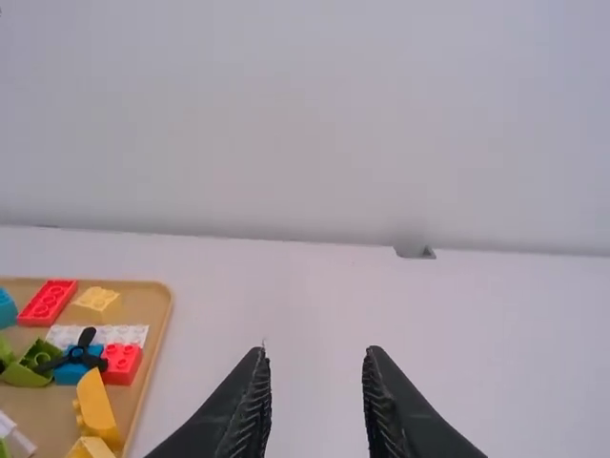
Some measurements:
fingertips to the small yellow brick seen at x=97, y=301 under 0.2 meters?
no
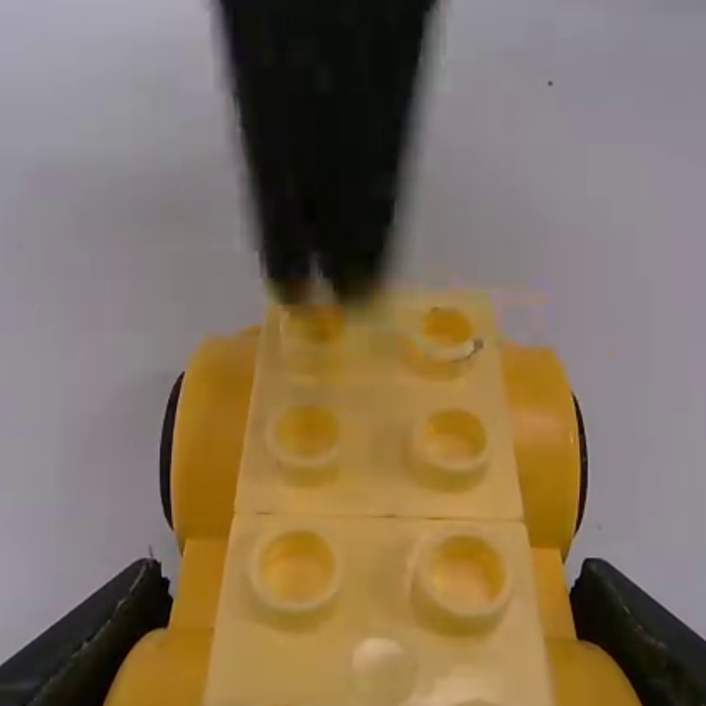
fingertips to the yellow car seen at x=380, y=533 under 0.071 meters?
yes
